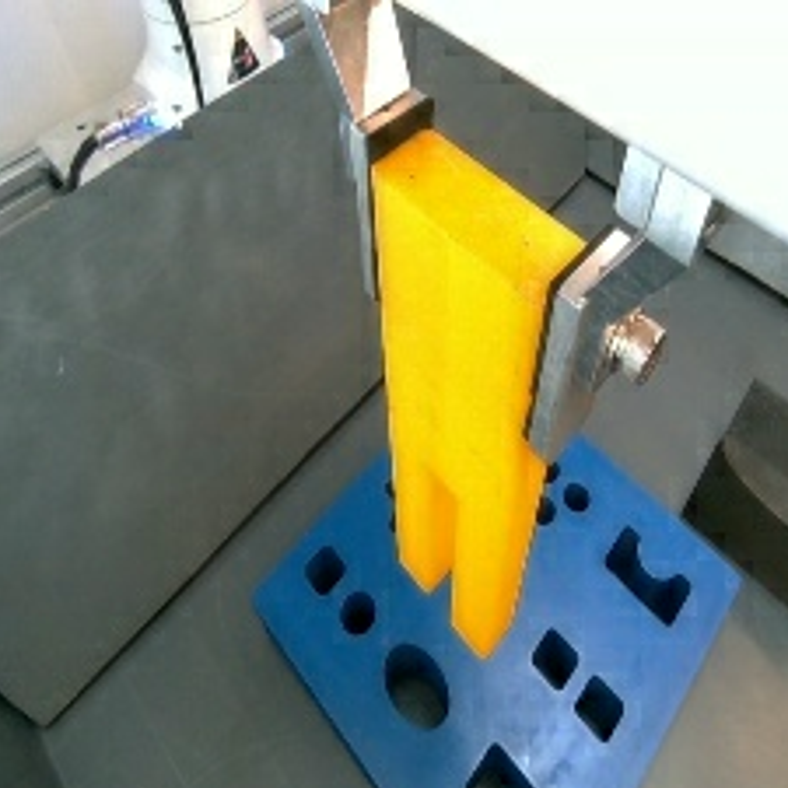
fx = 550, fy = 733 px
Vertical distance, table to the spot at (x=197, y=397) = 7 cm.
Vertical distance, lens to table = 38 cm.
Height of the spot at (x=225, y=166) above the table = 14 cm.
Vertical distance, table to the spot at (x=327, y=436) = 0 cm.
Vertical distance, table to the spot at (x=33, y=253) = 16 cm.
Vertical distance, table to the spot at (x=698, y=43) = 34 cm.
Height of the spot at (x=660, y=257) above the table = 31 cm.
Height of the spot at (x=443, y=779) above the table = 5 cm.
